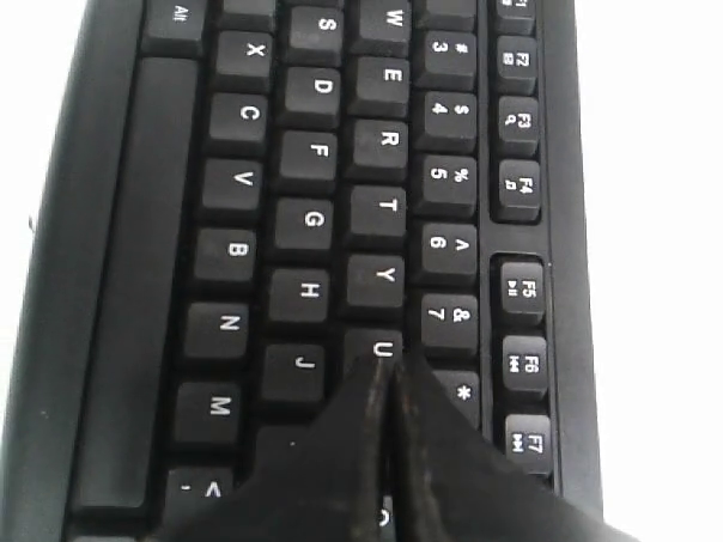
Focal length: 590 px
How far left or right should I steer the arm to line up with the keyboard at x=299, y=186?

2.3 centimeters left

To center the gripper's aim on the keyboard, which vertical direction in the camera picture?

up

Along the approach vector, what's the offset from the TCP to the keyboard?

approx. 5.4 centimeters

